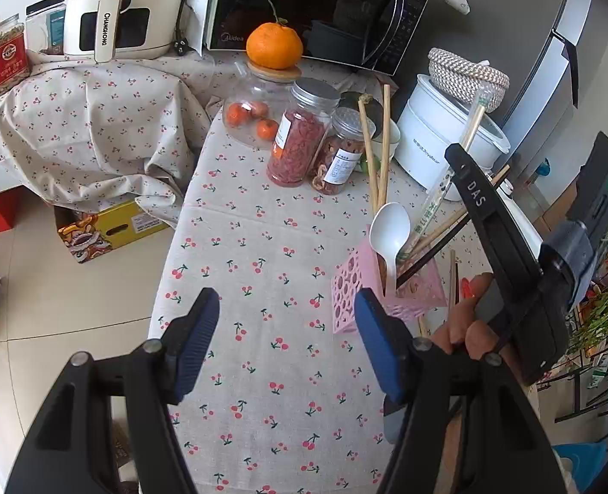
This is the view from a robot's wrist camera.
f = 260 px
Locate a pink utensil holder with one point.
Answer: column 347, row 287
